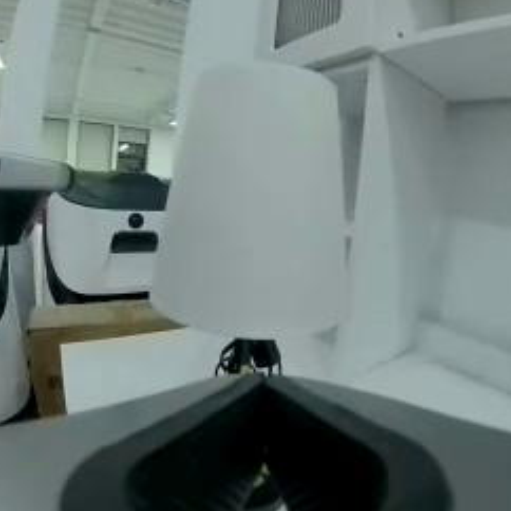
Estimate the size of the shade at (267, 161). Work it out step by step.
True size ≈ 17.4 cm
Edges: (242, 336), (281, 65)
Size in the image = √((281 - 242)² + (336 - 65)²) = 274 px
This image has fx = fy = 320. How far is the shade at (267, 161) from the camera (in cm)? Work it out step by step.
Distance from the camera = focal length · true size / size in the image = 320 · 17.4 / 274 = 20.3 cm
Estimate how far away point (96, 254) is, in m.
0.934
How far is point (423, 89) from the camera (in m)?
0.488
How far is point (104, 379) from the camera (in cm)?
39.7
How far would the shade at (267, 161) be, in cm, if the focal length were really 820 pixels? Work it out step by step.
Distance from the camera = focal length · true size / size in the image = 820 · 17.4 / 274 = 52.1 cm
